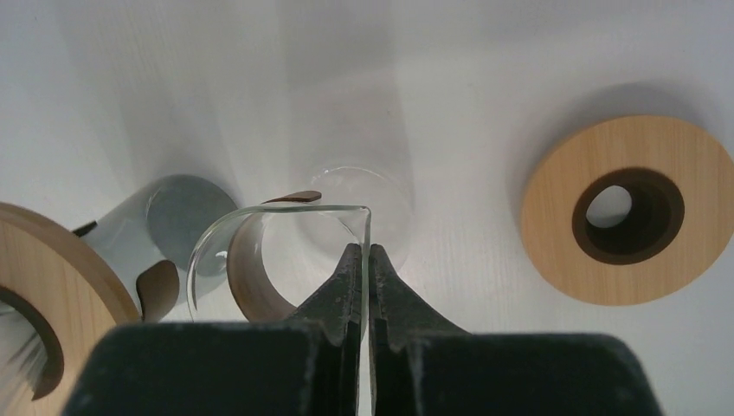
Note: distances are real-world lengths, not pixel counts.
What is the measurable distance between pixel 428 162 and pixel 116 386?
9.26 inches

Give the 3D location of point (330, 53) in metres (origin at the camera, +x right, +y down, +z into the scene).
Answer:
(-0.026, -0.100, 0.240)

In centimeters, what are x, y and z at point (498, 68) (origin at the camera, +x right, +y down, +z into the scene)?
(8.0, -8.6, 22.9)

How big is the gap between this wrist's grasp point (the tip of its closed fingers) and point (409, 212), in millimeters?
120

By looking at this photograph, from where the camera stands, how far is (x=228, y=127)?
263 millimetres

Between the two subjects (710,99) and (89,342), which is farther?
(710,99)

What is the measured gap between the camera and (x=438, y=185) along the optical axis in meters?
0.256

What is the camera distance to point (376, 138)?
0.827ft

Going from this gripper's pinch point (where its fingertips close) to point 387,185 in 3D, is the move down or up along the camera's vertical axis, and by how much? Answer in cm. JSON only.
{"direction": "up", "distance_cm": 3.3}

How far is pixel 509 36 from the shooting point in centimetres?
22.3

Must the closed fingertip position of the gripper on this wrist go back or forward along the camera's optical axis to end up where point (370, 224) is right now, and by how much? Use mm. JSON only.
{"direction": "forward", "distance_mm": 121}

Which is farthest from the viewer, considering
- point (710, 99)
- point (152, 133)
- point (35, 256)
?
point (152, 133)

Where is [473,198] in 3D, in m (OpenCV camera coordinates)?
(0.071, -0.006, 0.256)

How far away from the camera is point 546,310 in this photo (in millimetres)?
273

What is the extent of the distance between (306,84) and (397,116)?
0.210 feet

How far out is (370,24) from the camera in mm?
231

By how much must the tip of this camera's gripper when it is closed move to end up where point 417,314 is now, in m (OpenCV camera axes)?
(0.012, 0.006, -0.070)

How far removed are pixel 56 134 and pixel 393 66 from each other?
261mm

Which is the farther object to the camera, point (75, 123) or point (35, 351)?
point (75, 123)

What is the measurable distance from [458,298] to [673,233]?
0.460 feet

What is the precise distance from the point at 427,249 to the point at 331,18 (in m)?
0.167

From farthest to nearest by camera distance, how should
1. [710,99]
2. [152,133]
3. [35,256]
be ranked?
[152,133], [710,99], [35,256]

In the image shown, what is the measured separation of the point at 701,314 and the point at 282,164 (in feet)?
1.027

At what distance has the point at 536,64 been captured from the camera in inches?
8.89

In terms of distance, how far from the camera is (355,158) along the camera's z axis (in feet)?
0.847

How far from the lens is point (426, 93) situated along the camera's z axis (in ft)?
0.785

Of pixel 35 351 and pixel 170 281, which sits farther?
pixel 170 281
